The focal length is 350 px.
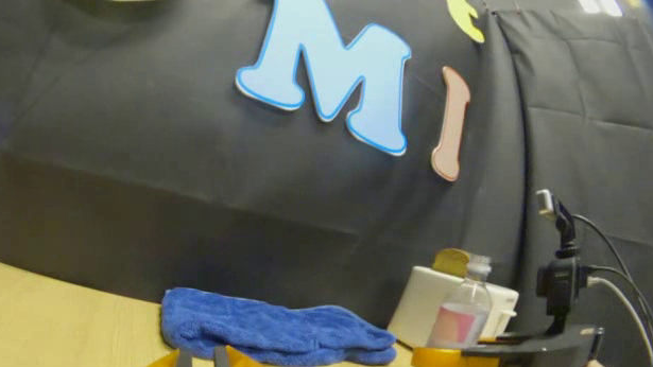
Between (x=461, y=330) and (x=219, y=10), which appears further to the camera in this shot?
(x=219, y=10)

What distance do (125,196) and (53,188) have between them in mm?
110

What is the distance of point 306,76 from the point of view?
593 millimetres

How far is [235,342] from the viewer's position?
350mm

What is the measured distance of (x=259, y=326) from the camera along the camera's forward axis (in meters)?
0.412

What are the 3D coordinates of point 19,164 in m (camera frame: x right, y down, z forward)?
(-0.415, -0.039, 0.327)

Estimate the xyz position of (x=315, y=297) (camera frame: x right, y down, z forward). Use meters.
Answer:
(-0.009, 0.238, 0.605)

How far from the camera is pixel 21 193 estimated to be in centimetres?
33.1

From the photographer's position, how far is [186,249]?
471 mm

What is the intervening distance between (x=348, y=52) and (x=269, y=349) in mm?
612

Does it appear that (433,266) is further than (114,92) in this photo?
Yes

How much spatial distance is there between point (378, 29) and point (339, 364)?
747 millimetres

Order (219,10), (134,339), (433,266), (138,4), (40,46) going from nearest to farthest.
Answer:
(134,339) < (40,46) < (138,4) < (219,10) < (433,266)

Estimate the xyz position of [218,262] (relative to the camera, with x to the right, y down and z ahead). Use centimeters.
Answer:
(-16.5, 14.2, 49.9)

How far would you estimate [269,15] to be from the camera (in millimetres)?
561

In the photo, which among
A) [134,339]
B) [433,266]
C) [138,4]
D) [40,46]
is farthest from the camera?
[433,266]

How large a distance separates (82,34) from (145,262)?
423 millimetres

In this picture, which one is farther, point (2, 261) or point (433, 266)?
point (433, 266)

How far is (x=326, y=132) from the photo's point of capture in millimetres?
609

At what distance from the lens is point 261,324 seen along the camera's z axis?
0.421 metres

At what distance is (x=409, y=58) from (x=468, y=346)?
0.686 meters

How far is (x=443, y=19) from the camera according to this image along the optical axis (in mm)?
893

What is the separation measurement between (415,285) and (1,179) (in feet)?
2.519
